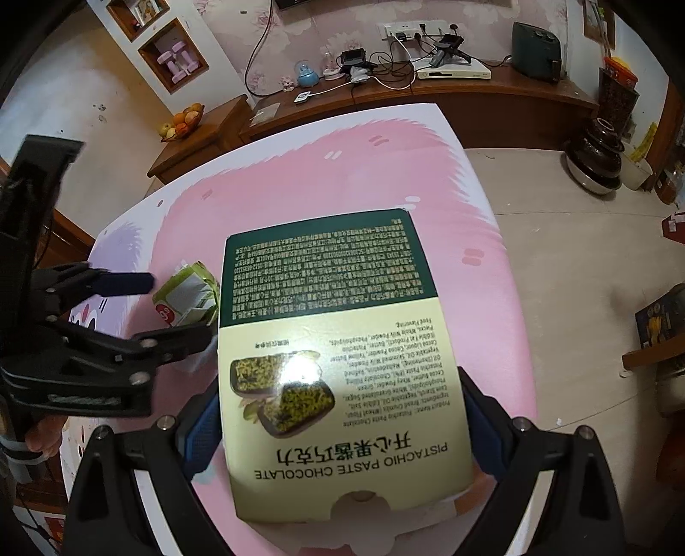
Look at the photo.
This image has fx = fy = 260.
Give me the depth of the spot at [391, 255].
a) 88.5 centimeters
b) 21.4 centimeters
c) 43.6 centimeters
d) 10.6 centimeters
d
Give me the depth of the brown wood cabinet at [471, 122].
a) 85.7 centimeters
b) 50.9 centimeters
a
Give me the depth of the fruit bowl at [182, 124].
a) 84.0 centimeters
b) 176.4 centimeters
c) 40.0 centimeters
a
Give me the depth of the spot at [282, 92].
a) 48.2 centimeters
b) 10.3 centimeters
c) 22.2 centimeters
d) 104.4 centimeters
d
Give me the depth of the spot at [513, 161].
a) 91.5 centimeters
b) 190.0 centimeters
a
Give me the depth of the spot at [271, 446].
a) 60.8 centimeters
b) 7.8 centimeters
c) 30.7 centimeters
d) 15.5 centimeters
b
